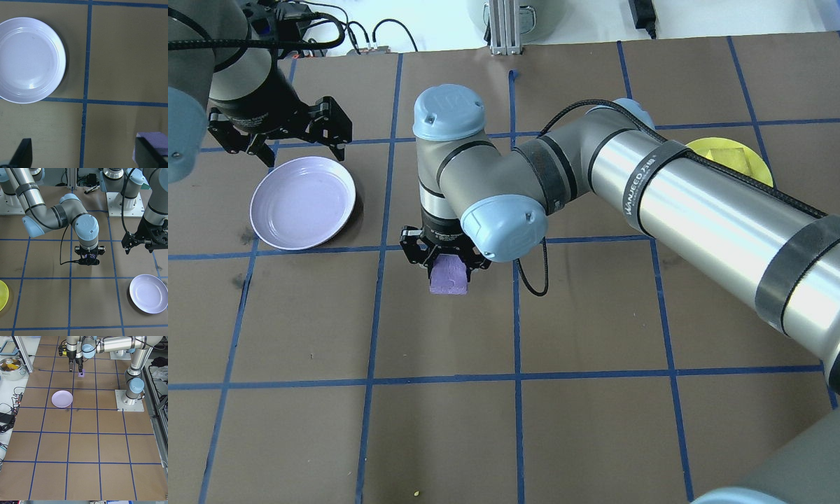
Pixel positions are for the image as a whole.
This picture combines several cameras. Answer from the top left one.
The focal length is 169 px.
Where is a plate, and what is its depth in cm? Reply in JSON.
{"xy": [23, 59], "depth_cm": 40.8}
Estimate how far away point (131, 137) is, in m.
0.413
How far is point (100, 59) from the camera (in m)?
0.407
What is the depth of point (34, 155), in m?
0.419
